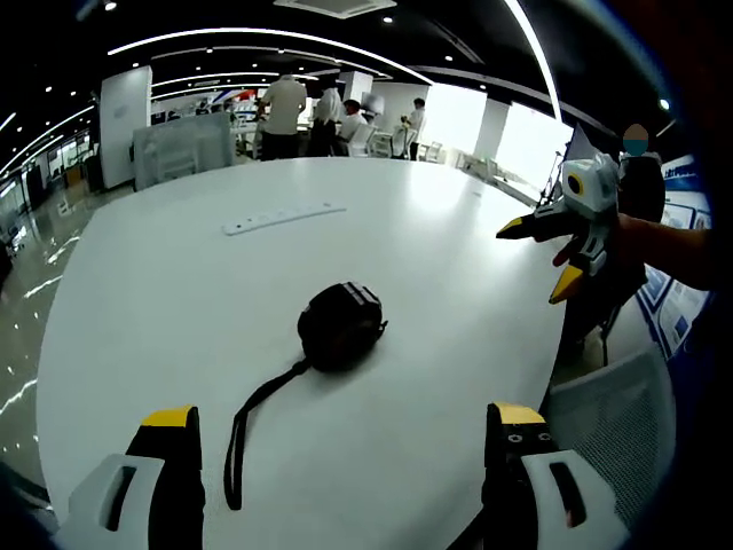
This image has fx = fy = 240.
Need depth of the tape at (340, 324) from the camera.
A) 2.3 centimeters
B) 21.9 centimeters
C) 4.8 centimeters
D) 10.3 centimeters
B
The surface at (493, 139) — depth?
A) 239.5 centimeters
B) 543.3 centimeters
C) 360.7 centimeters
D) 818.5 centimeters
C
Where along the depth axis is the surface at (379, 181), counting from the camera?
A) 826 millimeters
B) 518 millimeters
A
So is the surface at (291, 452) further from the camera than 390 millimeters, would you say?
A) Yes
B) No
B
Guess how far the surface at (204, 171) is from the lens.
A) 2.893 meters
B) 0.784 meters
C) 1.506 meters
B
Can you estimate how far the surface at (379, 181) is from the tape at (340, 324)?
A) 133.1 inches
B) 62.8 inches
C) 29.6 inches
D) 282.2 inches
C
